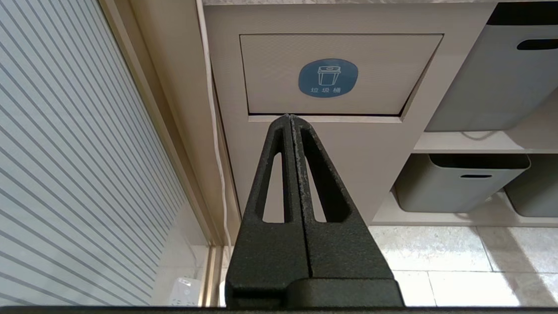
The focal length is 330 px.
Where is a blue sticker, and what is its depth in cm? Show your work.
Position in the image: (329, 75)
Opposite edges: (298, 78), (357, 78)
Size in the image = 357 - 298 = 59 px
Actual size ≈ 10.1 cm
Distance = focal length · actual size / size in the image = 330 · 10.1 / 59 = 56.5 cm
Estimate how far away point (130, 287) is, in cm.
44.4
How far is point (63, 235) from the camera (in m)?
0.30
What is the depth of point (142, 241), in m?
0.48
